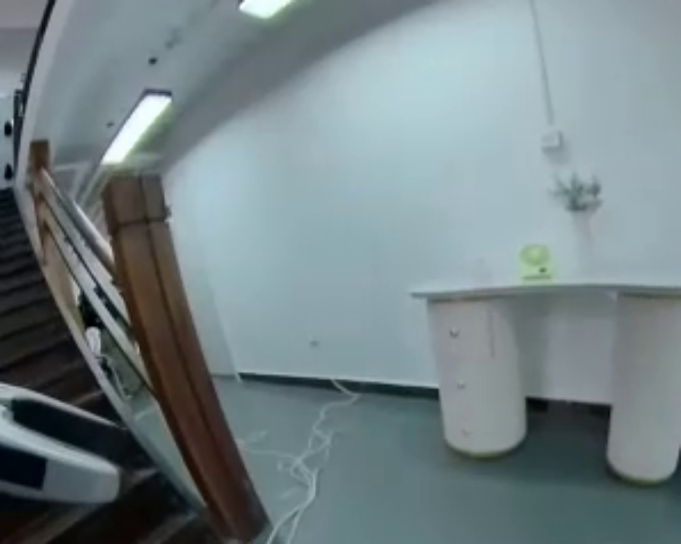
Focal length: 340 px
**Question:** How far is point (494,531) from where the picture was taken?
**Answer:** 81.5 centimeters, roughly.

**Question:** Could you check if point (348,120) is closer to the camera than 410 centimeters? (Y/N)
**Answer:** Y

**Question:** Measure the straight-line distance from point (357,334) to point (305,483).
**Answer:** I get 106.0 centimeters.

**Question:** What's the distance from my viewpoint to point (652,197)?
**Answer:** Roughly 109.5 centimeters from the viewpoint.

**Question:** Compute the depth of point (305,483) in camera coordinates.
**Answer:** 140.2 centimeters, roughly.

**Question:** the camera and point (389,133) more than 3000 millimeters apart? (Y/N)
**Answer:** N

